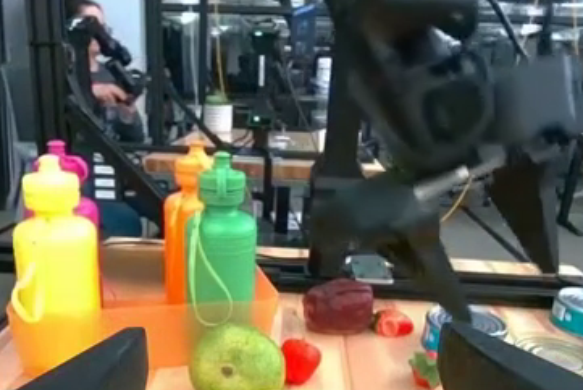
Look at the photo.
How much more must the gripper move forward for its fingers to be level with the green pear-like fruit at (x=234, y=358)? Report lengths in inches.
About 10.8 inches, forward only.
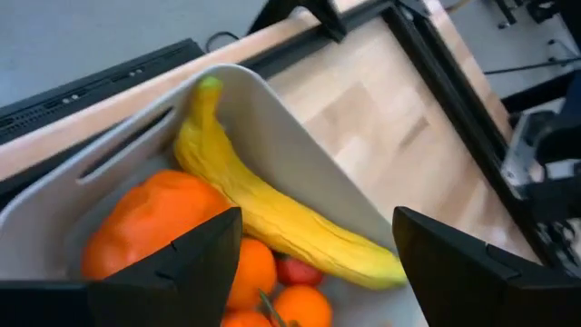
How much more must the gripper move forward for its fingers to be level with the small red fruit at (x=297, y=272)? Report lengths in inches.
About 2.9 inches, forward only.
